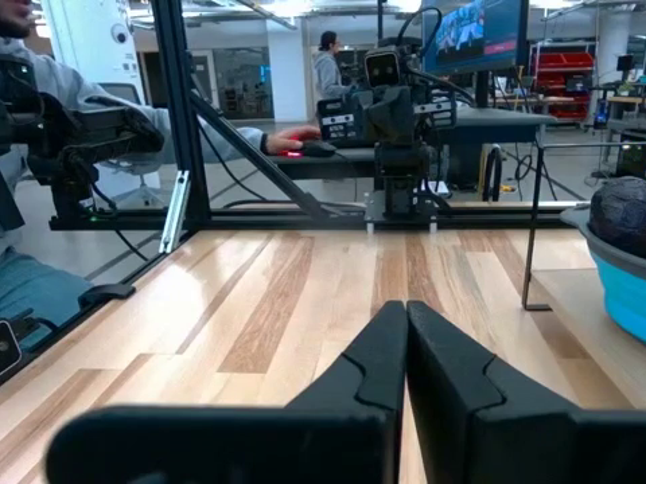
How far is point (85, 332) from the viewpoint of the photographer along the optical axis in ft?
1.599

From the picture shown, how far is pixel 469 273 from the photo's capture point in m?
0.562

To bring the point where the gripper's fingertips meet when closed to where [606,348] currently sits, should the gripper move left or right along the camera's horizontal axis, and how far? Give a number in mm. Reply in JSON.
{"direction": "right", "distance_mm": 197}

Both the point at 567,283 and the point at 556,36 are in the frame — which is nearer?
the point at 567,283

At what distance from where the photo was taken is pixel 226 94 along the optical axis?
4.420 meters

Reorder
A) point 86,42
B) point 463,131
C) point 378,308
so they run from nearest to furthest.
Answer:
point 378,308 < point 463,131 < point 86,42

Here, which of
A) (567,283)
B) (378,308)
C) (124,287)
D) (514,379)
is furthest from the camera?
(124,287)

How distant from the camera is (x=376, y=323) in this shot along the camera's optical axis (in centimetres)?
9.0

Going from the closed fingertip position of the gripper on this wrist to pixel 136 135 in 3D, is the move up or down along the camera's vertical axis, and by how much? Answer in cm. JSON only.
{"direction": "up", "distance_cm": 18.6}

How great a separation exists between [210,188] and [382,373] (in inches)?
33.93

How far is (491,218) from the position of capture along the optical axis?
2.393 feet

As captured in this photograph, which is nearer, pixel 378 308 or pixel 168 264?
pixel 378 308

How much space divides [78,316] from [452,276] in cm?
44.8

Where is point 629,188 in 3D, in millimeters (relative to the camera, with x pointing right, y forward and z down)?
(230, 308, -40)

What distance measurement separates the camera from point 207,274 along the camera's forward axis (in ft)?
2.018

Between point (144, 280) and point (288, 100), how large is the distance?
13.298 ft

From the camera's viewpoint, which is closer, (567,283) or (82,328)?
(567,283)

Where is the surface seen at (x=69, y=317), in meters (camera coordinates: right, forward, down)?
(-0.293, 0.534, 0.088)

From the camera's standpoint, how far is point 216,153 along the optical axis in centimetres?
79.0

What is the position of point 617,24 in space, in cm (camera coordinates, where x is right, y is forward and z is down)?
(283.8, 395.9, -210.5)

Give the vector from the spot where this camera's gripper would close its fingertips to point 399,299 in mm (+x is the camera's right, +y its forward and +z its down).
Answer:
(70, 404, 48)

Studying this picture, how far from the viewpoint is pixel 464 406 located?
5.9 centimetres

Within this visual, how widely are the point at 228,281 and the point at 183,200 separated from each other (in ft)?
0.765

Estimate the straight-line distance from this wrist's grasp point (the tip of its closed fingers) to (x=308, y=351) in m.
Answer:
0.329

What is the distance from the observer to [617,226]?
0.301m

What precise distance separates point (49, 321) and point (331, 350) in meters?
0.305

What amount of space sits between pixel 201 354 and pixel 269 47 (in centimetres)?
433.6
